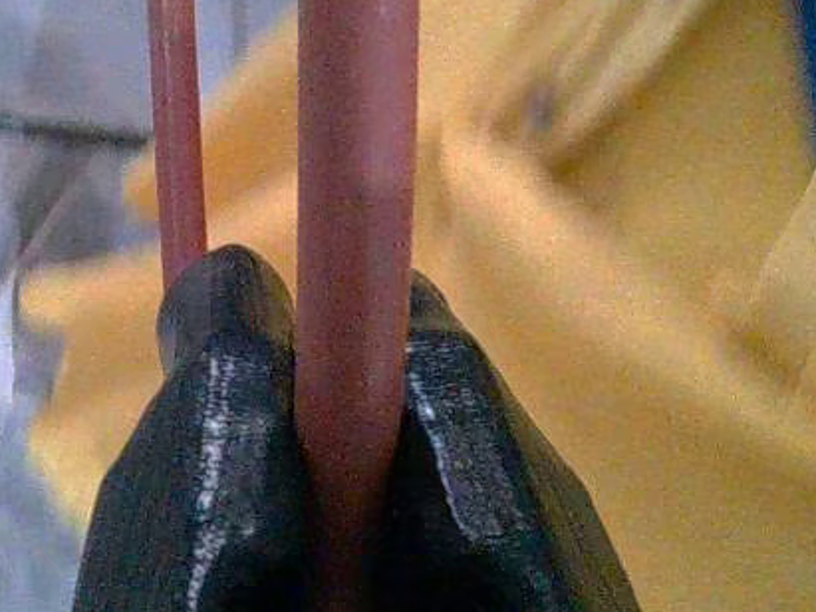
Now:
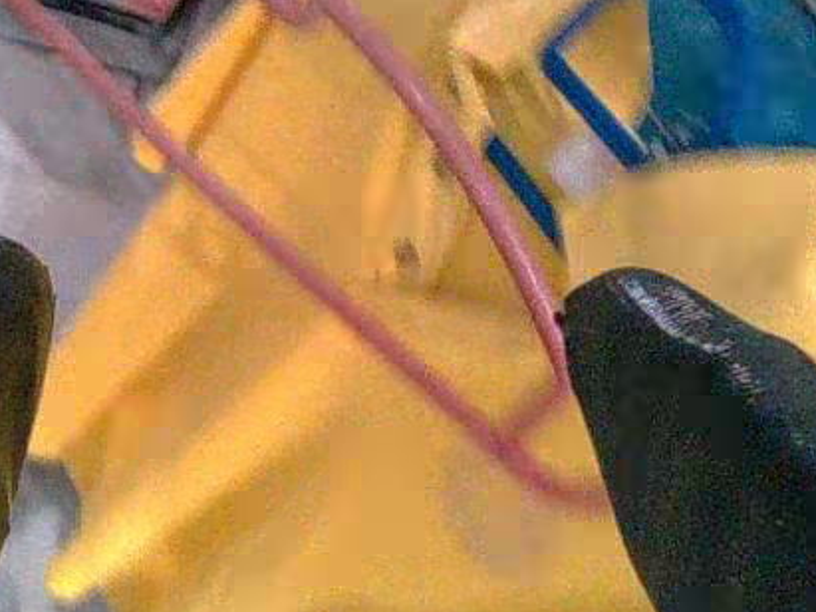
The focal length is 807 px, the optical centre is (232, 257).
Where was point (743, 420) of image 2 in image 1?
on the gripper
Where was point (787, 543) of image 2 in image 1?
on the gripper
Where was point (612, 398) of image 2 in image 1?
on the gripper
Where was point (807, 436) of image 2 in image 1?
on the gripper
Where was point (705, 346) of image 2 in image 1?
on the gripper
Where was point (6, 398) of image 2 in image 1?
on the gripper
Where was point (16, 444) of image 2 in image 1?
on the gripper
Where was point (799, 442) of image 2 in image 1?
on the gripper
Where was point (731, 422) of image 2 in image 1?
on the gripper
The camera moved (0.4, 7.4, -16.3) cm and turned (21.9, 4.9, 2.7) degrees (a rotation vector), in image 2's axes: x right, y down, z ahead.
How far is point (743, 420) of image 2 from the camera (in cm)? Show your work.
Same point in image 1: it moves with the camera, so can't triangulate
Estimated depth ≈ 6.9 cm
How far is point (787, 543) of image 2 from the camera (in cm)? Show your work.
Same point in image 1: it moves with the camera, so can't triangulate
Estimated depth ≈ 6.4 cm
